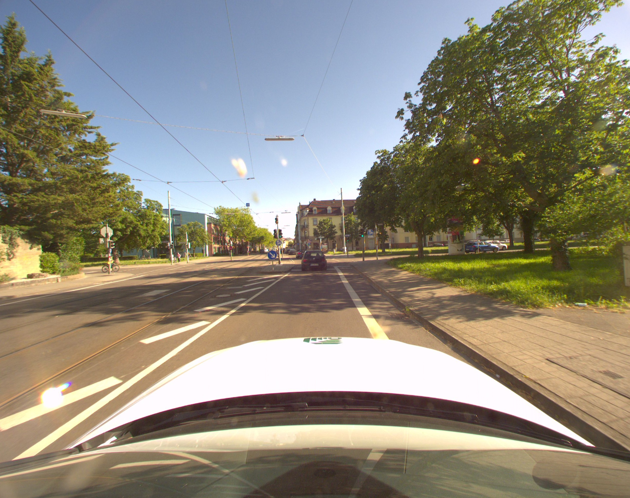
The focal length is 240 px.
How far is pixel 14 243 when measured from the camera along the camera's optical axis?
14.6 metres

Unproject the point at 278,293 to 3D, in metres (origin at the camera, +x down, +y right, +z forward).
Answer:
(1.53, -1.39, 7.91)

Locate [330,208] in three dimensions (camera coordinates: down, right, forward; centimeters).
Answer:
(-1223, 345, 7481)

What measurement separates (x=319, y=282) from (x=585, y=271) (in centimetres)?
963

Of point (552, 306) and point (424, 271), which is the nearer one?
point (552, 306)

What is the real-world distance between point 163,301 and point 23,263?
16.3m

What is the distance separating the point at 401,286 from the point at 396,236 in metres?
73.9

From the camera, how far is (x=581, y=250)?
615cm

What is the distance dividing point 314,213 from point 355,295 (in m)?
68.0

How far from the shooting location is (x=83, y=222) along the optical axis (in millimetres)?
18855

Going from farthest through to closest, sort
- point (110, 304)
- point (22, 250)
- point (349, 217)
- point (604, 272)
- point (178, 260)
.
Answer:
1. point (349, 217)
2. point (178, 260)
3. point (22, 250)
4. point (604, 272)
5. point (110, 304)

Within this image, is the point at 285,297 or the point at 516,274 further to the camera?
the point at 516,274

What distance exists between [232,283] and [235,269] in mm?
7837

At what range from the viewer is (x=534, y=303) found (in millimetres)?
5147

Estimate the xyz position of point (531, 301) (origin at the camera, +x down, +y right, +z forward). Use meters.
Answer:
(1.17, 4.69, 5.22)

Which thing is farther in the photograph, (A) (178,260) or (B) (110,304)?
(A) (178,260)

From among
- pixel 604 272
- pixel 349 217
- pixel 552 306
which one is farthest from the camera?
pixel 349 217

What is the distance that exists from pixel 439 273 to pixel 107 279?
2090 cm

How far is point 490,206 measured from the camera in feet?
30.5

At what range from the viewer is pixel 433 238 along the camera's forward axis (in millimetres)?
77327

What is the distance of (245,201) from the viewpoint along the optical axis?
69.5 ft

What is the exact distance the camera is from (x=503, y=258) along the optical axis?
1621 cm

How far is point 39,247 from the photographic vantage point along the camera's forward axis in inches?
635
